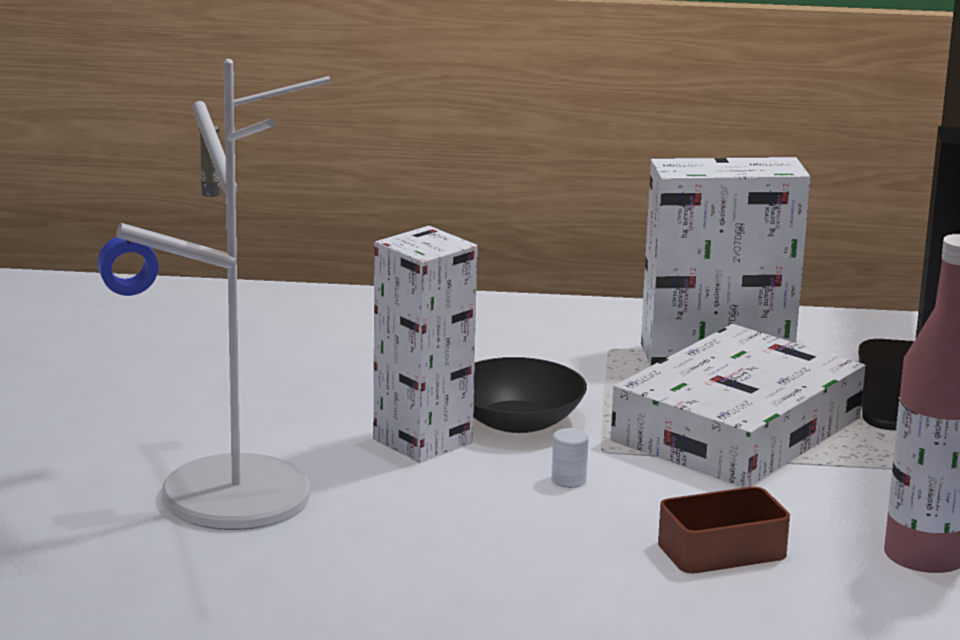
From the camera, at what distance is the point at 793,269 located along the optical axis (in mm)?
2386

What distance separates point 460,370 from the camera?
218.8cm

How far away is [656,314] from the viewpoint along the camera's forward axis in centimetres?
239.0

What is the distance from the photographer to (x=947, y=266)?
1.929 meters

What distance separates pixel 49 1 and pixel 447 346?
2.628ft

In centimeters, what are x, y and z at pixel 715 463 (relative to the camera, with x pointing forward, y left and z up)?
(216.5, -22.5, -13.7)

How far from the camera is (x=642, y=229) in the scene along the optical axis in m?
2.728

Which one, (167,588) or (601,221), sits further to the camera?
(601,221)

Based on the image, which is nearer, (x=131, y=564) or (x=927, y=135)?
(x=131, y=564)

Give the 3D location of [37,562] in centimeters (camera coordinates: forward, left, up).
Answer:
(198.7, 38.9, -21.3)

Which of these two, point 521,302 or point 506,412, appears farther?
point 521,302

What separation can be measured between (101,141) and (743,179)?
32.68 inches

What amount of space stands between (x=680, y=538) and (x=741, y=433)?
179 mm

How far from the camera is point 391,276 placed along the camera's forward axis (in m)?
2.147

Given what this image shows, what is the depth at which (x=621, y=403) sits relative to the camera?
221.8 centimetres

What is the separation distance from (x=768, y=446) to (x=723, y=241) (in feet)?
0.945

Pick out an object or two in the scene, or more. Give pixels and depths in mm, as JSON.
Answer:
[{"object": "bowl", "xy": [524, 393], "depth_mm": 2322}, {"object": "box", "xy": [722, 249], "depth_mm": 2369}]

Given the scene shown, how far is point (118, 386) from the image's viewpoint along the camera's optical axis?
2336mm
